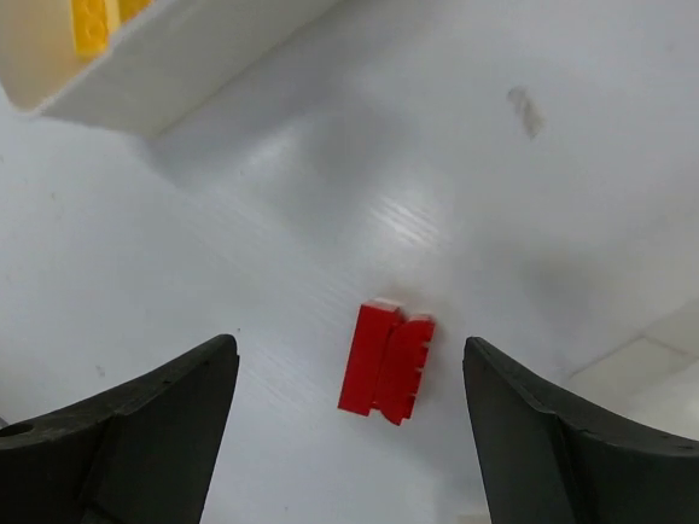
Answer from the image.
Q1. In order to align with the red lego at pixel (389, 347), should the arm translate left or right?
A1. Right.

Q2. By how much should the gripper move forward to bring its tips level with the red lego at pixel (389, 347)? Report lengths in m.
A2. Roughly 0.067 metres.

